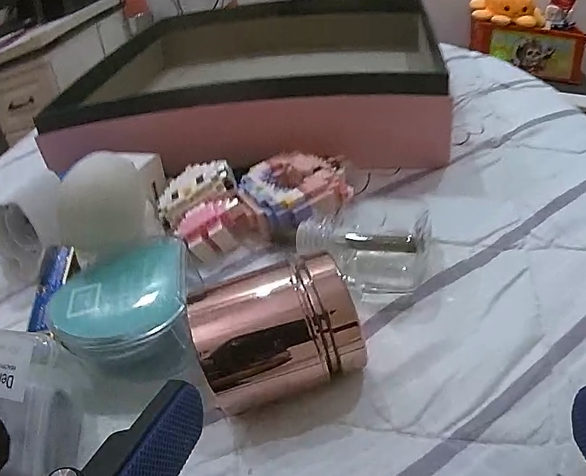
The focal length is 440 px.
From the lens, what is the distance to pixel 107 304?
0.166 metres

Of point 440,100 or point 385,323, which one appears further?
point 440,100

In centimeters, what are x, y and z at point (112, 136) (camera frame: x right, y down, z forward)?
(-12.0, -6.5, 26.8)

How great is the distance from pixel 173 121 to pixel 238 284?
149 mm

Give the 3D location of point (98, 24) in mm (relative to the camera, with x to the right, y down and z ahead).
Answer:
(-624, -642, 1155)

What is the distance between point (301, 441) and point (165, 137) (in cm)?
19.7

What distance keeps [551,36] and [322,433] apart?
4.070 feet

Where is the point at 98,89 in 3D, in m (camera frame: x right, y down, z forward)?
(-0.173, -0.127, 0.343)

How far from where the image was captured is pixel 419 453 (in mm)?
127

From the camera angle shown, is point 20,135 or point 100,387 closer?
point 100,387

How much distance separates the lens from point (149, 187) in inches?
9.19

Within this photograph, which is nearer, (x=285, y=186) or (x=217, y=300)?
(x=217, y=300)

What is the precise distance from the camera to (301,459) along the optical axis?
0.134 meters

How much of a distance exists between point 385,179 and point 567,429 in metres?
0.164

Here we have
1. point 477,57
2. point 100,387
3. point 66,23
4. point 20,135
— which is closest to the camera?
point 100,387

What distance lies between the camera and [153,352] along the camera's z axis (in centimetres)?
17.3

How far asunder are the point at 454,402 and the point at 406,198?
0.393ft

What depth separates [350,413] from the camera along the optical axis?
0.144 metres

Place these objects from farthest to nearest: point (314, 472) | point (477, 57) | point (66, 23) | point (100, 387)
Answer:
point (66, 23) → point (477, 57) → point (100, 387) → point (314, 472)

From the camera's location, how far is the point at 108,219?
0.603ft

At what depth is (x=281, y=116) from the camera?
0.242 meters

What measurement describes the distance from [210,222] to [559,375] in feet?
0.548

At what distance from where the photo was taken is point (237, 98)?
0.787ft
